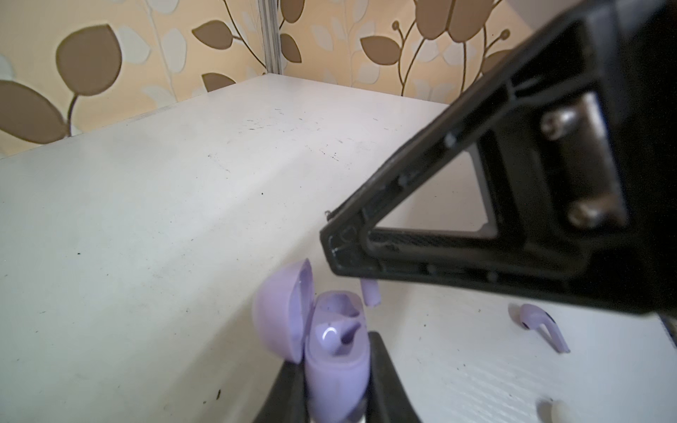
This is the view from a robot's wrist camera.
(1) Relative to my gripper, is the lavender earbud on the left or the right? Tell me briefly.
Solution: Right!
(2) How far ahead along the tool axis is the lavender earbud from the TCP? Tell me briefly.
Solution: Roughly 5.3 cm ahead of the tips.
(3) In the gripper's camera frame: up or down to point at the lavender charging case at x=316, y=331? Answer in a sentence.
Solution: The gripper should go up.
